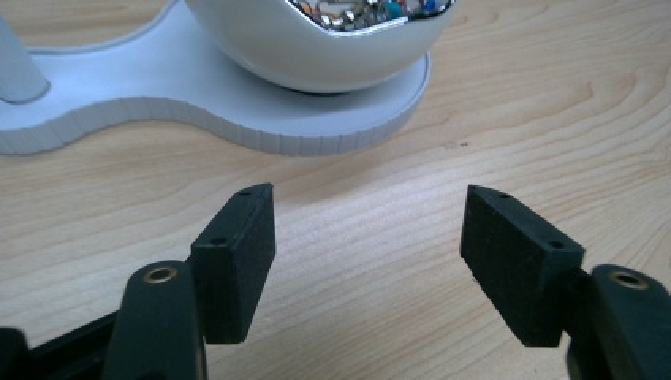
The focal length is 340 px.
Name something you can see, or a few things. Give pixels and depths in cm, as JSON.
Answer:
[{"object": "bowl", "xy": [317, 48], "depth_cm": 13.2}]

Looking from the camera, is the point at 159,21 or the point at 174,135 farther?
the point at 159,21

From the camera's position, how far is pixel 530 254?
0.073 m

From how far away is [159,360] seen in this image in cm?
4.8

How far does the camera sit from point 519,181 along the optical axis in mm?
195

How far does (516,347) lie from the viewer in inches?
5.71

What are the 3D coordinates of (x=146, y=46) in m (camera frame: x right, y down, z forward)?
(-0.106, -0.080, 0.191)

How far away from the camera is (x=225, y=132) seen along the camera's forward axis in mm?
175

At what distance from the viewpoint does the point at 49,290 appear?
13.0 centimetres

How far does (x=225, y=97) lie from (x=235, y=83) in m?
0.012

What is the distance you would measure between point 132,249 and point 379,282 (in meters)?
0.106

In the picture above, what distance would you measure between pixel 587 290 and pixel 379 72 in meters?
0.116

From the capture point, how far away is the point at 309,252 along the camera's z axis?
0.504 ft

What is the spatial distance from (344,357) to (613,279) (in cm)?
9.8

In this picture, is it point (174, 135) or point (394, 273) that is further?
point (174, 135)

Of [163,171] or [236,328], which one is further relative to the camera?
[163,171]

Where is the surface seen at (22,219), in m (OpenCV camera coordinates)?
(-0.131, 0.012, 0.142)

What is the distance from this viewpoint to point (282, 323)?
13.6cm
